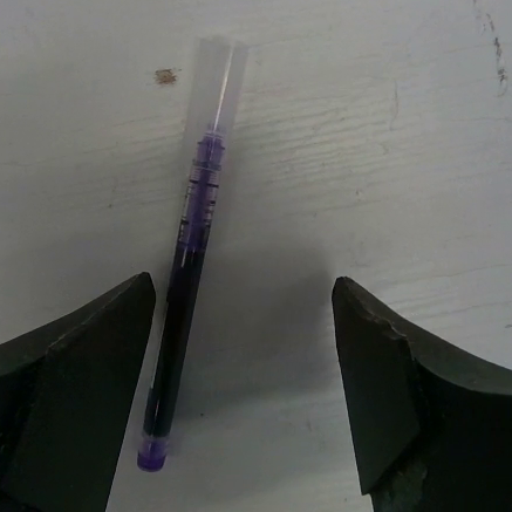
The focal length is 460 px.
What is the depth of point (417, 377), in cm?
7.5
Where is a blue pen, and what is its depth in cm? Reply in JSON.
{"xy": [218, 79], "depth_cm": 14.7}
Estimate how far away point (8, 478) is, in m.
0.068
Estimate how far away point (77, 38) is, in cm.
14.1
